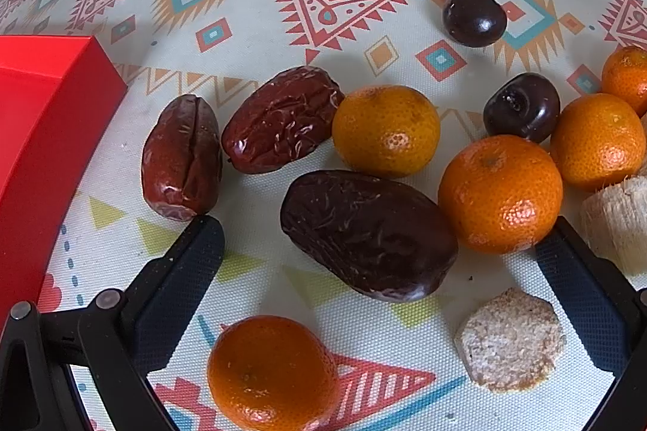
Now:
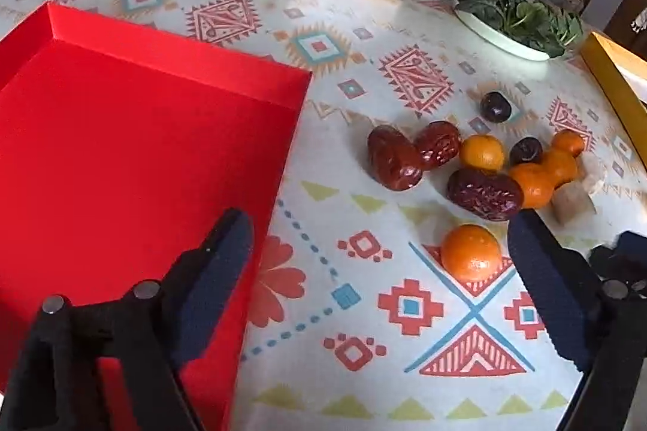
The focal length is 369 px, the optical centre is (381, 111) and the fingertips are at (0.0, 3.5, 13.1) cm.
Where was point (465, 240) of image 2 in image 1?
[224, 367]
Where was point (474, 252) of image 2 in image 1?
[233, 391]
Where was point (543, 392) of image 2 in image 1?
out of view
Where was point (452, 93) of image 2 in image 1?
[400, 5]
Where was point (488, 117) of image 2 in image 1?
[461, 37]
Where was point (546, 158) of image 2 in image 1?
[568, 121]
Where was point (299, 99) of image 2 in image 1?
[103, 75]
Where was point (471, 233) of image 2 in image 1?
[230, 357]
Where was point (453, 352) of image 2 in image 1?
out of view
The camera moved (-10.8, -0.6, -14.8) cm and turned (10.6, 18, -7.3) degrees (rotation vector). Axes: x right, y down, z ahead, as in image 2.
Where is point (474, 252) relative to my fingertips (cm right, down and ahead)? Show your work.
Match in image 1: (233, 391)
Lens distortion: too large to triangulate
Estimated depth ≈ 18.4 cm
Right of the camera ≈ 5.0 cm
Down from the camera ≈ 7.6 cm
From the fingertips = (right, down, depth) − fingertips = (5.0, 7.6, 18.4) − (0.0, 3.5, 13.1) = (5.0, 4.1, 5.3) cm
Between the fingers? no
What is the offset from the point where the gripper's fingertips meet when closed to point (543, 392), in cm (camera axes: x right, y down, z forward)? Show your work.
Match in image 1: out of view, so can't triangulate
Estimated depth ≈ 15.1 cm
Right of the camera ≈ 9.3 cm
Down from the camera ≈ 16.2 cm
From the fingertips = (right, down, depth) − fingertips = (9.3, 16.2, 15.1) − (0.0, 3.5, 13.1) = (9.3, 12.7, 2.0) cm
Between the fingers? no
